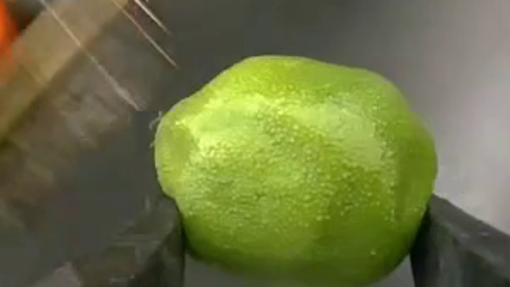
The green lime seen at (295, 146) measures 52 mm across.
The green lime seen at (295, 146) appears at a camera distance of 93 mm.
